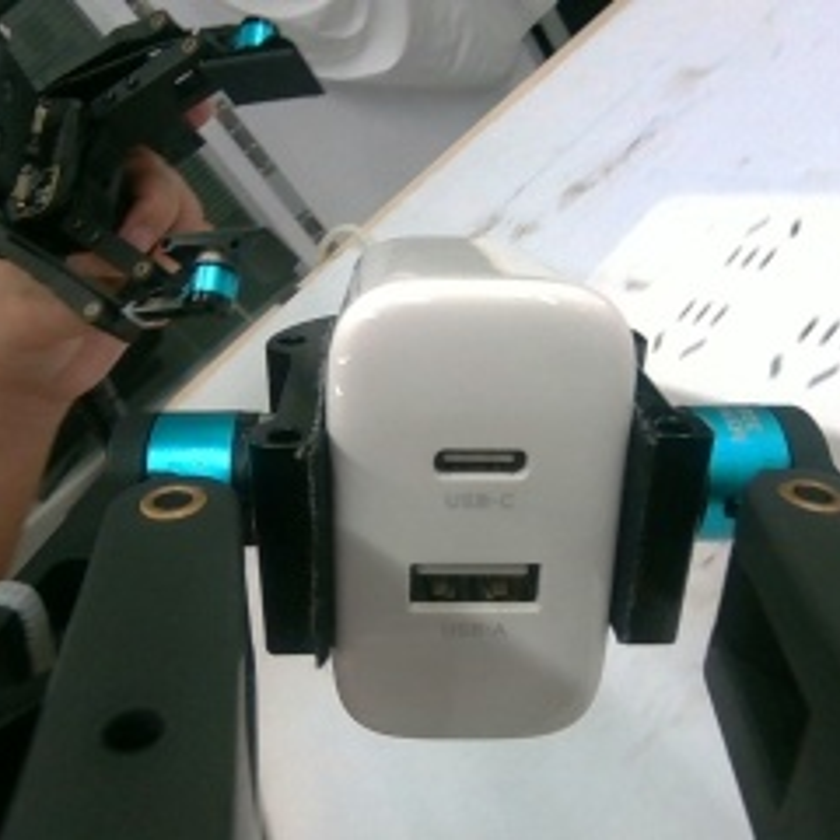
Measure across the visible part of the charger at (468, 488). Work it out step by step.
True size ~ 3.4 cm
Endpoints: (334, 488), (621, 488)
Apparent size = 621 - 334 = 287 px
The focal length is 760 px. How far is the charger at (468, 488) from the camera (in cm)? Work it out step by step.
Depth = focal length * true size / apparent size = 760 * 3.4 / 287 = 9.0 cm
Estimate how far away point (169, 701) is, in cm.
5.3
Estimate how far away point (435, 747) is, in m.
0.224
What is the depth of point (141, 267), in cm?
26.0
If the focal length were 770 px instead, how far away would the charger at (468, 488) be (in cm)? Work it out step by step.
Depth = focal length * true size / apparent size = 770 * 3.4 / 287 = 9.1 cm
